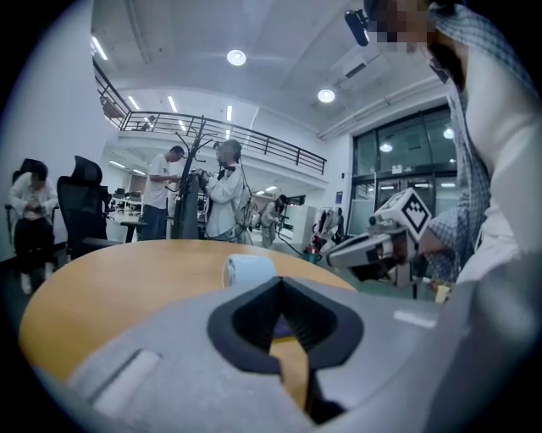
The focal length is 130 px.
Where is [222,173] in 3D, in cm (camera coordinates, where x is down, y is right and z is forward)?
(-39.9, -49.8, 114.1)

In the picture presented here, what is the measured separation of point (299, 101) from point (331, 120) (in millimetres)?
1545

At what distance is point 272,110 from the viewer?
381.8 cm

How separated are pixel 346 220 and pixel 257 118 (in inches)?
183.55

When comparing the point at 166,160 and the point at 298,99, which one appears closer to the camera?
the point at 166,160

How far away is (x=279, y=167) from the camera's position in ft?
12.54

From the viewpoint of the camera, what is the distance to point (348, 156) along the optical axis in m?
3.79

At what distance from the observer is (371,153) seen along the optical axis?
3.32 m

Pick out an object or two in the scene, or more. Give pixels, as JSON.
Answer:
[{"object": "table", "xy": [161, 283]}, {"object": "fan", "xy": [248, 271]}]

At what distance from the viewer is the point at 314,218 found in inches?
198.61

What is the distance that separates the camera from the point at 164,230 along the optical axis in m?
1.48

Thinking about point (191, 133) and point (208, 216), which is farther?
point (191, 133)

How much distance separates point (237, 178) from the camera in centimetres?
107.3

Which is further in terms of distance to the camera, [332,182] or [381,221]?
[332,182]

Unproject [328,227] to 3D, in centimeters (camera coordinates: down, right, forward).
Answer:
(37.9, 171.7, 388.4)

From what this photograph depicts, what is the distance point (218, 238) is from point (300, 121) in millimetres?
5239

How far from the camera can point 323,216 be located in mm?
4276

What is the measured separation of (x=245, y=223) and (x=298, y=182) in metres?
3.65
